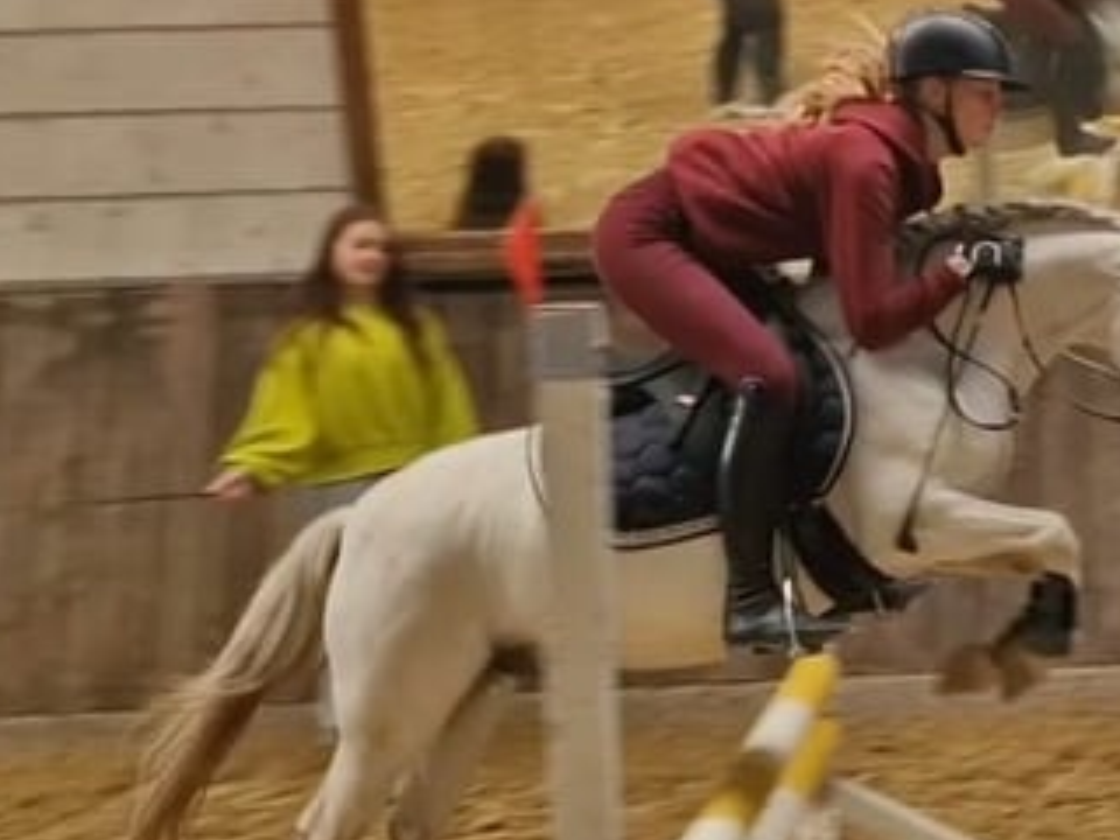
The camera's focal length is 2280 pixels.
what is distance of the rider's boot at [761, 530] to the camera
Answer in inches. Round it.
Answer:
It's about 147 inches away.
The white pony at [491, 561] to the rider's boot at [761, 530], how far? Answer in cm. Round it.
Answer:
The distance is about 44 centimetres.
